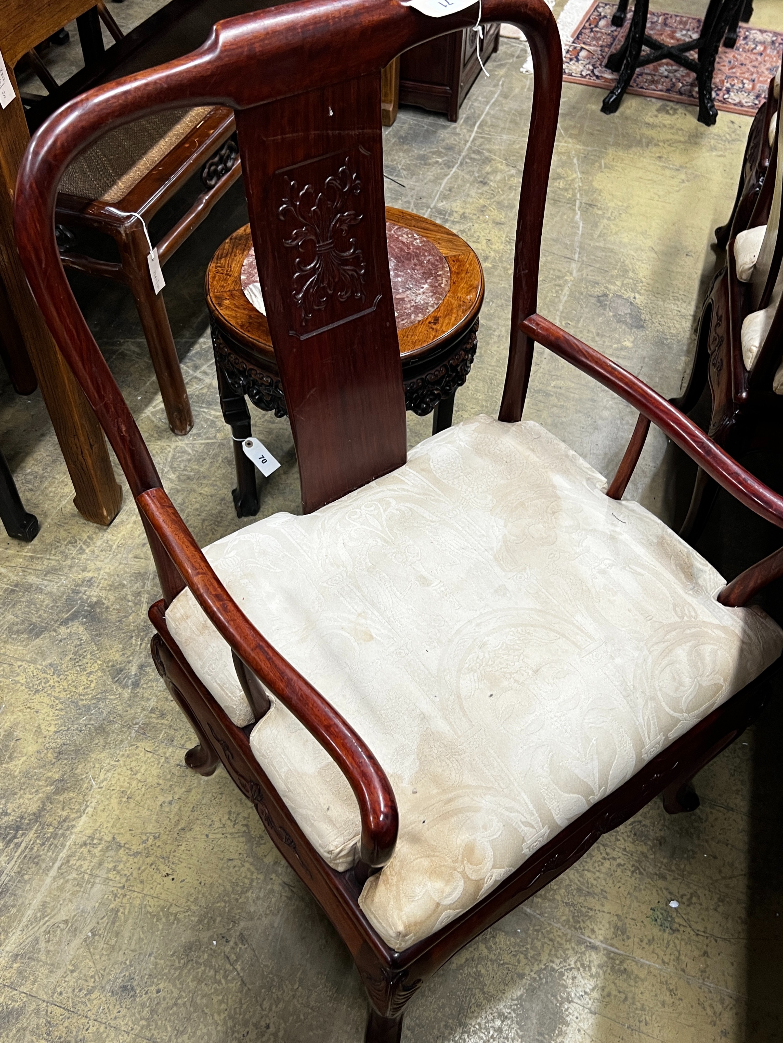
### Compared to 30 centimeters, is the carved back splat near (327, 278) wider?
No.

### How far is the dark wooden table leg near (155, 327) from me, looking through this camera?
181.9 centimeters.

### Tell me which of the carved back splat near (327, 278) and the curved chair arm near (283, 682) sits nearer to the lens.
The curved chair arm.

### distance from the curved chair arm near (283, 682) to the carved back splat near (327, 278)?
42.3 centimeters.

